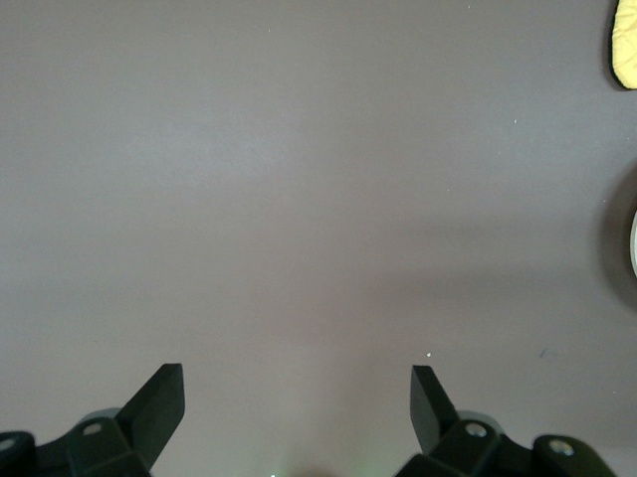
Q1. Is the shiny silver screw located at (558, 446) positioned less than 21 cm from the arm's fingertips? True or false?
A1. true

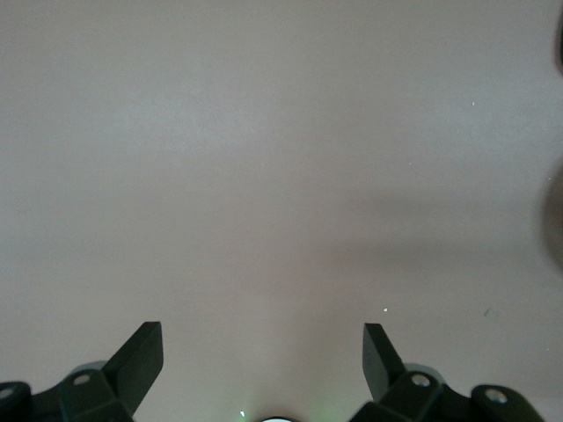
Q2. Is the shiny silver screw located at (493, 395) positioned less than 8 cm from the arm's fingertips? True or false?
A2. false

